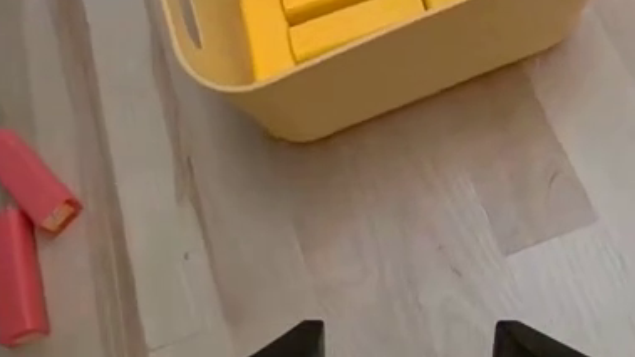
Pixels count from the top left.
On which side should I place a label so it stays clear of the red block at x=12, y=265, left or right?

right

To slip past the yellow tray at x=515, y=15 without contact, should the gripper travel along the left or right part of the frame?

left

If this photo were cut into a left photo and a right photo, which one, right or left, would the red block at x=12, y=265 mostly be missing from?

right

